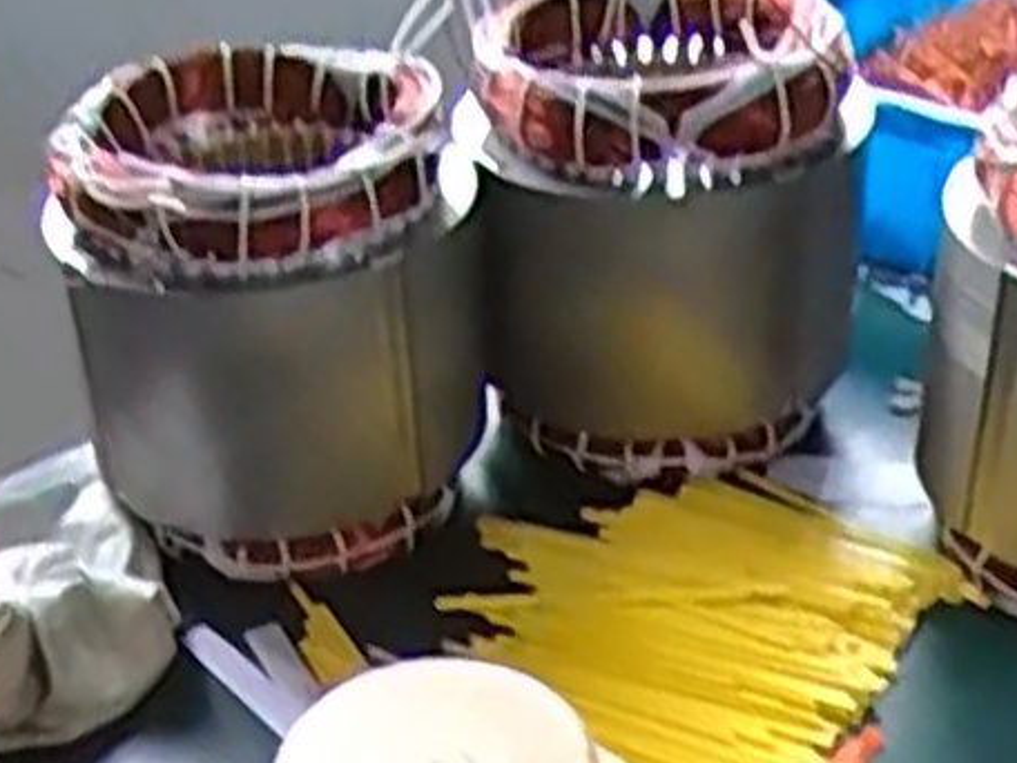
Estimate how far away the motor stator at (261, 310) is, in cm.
62.0
